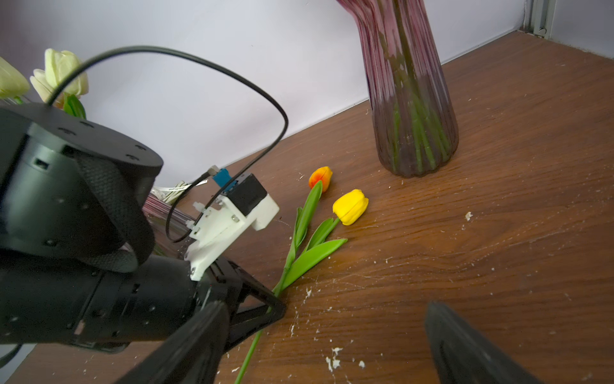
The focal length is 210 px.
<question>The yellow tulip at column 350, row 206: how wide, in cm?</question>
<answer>Just about 4.4 cm.</answer>
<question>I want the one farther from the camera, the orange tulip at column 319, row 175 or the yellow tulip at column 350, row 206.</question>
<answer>That would be the orange tulip.</answer>
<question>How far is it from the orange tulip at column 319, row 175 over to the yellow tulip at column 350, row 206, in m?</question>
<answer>They're about 0.106 m apart.</answer>
